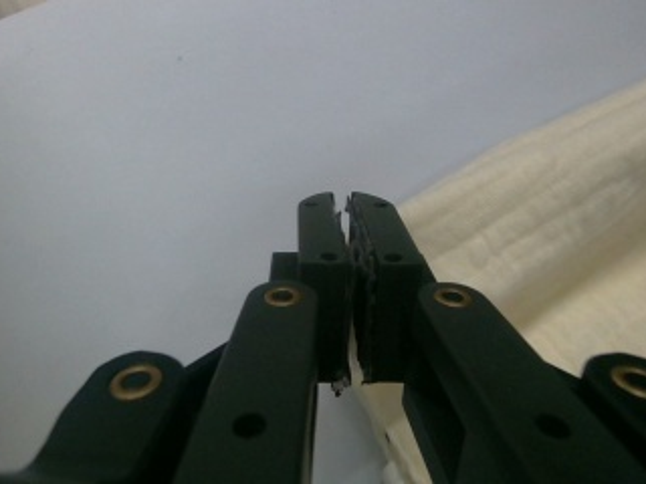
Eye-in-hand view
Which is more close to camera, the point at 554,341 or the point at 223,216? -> It's the point at 554,341.
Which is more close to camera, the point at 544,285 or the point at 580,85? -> It's the point at 544,285.
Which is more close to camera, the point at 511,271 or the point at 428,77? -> It's the point at 511,271.
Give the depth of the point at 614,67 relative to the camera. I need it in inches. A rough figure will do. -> I'd say 8 inches.
